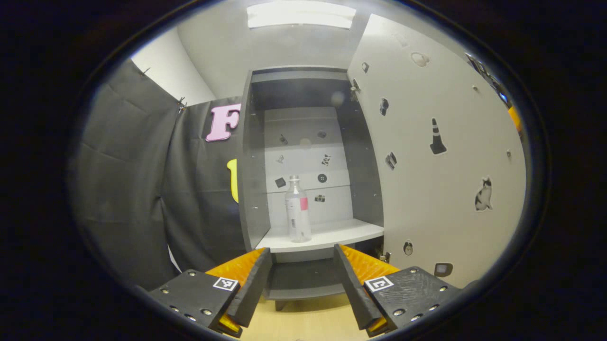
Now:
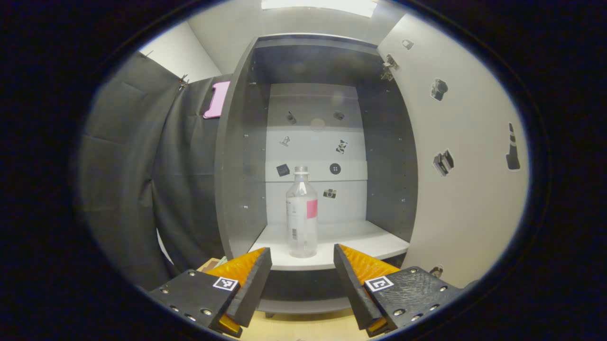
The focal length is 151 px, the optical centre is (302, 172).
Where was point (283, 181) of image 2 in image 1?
[281, 191]
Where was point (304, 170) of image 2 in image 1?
[296, 178]
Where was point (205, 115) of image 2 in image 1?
[207, 139]
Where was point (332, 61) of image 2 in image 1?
[312, 90]
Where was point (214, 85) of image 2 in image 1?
[212, 109]
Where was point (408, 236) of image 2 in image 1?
[381, 222]
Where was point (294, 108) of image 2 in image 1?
[285, 131]
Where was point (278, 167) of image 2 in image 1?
[276, 181]
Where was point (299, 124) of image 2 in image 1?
[291, 144]
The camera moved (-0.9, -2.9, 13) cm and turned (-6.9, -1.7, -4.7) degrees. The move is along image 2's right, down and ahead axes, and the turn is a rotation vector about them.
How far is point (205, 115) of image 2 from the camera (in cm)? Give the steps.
In image 1: (207, 139)
Lens distortion: too large to triangulate
Estimated depth ≈ 73.0 cm
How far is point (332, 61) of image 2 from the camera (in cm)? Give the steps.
In image 1: (312, 90)
Lens distortion: too large to triangulate
Estimated depth ≈ 37.7 cm
